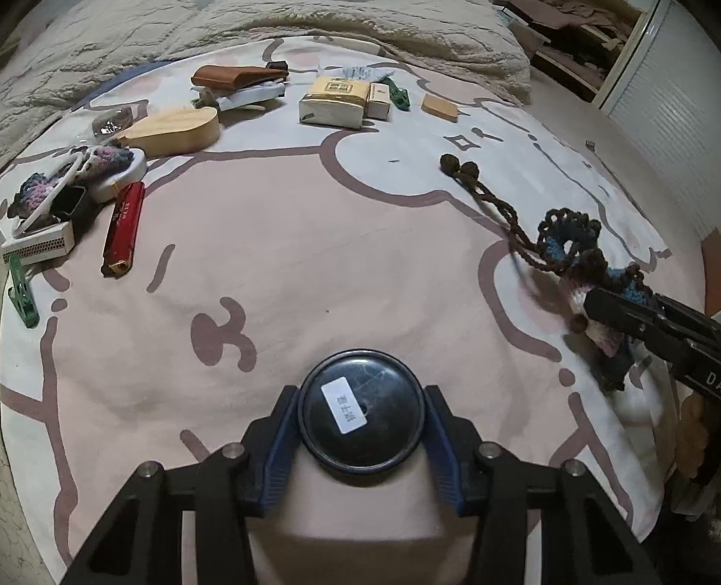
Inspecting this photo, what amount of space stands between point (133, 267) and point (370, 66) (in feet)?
1.29

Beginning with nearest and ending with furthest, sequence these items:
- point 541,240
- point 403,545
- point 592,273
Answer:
1. point 403,545
2. point 592,273
3. point 541,240

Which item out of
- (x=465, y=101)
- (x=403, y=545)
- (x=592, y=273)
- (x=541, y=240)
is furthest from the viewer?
(x=465, y=101)

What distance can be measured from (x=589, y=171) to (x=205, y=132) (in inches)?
18.48

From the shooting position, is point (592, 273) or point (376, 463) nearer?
point (376, 463)

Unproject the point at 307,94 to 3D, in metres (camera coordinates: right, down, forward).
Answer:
(-0.044, -0.172, 0.214)

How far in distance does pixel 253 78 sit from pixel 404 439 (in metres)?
0.30

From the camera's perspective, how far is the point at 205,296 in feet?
0.43

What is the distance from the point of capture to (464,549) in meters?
0.08

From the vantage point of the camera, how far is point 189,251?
14.5cm

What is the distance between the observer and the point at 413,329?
0.455 feet

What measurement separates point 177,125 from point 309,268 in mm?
177

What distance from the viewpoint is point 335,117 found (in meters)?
0.22

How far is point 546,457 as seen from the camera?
108mm

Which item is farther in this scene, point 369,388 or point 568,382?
point 568,382

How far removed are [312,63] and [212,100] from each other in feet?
0.62

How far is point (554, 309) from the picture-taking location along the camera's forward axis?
6.38 inches

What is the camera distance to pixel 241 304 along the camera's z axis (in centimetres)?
13.3

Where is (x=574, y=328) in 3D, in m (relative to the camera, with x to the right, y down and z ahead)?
(0.133, 0.020, 0.151)

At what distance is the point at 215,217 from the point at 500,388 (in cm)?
18.1

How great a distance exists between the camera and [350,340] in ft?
0.43

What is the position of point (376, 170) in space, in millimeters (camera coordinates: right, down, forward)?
(11, -88, 202)

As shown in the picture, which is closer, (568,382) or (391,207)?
(568,382)
